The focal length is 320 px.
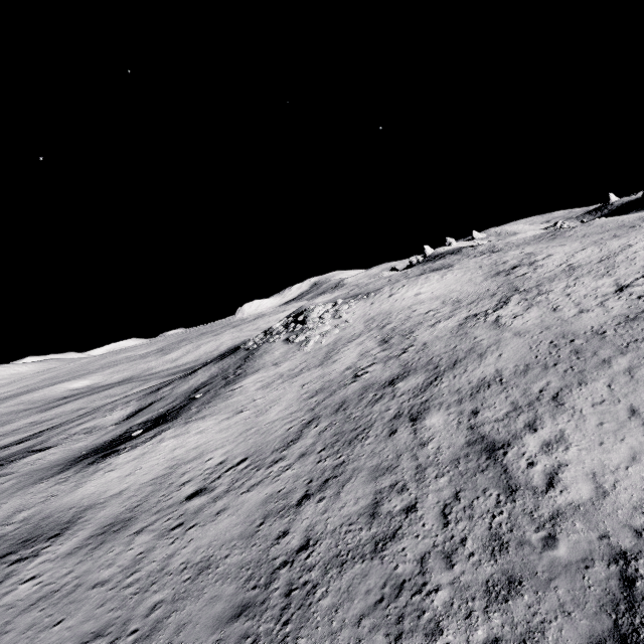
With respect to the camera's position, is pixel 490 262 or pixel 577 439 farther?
pixel 490 262

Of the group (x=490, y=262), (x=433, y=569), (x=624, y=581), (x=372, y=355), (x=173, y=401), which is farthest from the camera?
(x=490, y=262)

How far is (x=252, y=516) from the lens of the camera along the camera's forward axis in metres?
11.6

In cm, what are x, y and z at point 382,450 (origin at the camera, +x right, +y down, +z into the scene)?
(244, 514, 1290)

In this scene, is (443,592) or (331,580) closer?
(443,592)

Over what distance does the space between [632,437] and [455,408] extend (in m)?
5.56

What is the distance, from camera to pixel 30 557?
13.0 m

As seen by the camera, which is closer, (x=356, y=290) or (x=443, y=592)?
(x=443, y=592)

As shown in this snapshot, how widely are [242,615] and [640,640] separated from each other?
8120mm

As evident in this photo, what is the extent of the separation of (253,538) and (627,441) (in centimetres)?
1191

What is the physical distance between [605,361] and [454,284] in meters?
19.2

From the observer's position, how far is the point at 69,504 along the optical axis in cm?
1627

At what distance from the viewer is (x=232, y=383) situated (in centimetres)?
2792

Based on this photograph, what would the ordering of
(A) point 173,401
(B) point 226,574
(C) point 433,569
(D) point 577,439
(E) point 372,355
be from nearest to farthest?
(C) point 433,569
(B) point 226,574
(D) point 577,439
(E) point 372,355
(A) point 173,401

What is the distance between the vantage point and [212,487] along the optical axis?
14.3 m

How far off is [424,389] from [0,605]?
1795cm

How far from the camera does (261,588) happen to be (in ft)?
28.6

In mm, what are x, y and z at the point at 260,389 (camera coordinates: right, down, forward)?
(-4682, 5138, 24359)

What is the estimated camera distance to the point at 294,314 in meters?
44.9

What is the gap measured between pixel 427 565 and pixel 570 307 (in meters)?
18.0

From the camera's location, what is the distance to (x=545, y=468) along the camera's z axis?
31.4 feet

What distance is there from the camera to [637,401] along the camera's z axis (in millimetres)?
10820

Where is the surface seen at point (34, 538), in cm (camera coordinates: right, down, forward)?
(-1271, 960, 1425)
